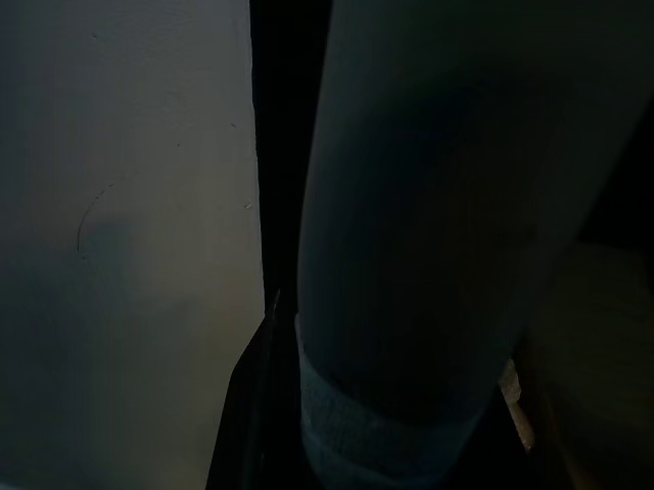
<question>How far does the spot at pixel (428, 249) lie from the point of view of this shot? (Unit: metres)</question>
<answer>0.077 m or so.</answer>
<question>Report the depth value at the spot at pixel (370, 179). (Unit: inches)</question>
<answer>It's roughly 3.2 in from the lens.</answer>
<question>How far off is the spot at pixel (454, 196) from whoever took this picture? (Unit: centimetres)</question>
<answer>It's roughly 8.0 cm from the lens.</answer>
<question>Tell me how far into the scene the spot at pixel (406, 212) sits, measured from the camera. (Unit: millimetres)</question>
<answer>It's 79 mm away.</answer>
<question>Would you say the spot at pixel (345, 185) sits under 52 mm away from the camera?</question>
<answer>nope</answer>
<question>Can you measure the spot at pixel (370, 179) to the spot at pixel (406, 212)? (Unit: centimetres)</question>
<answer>Just about 1.0 cm.</answer>
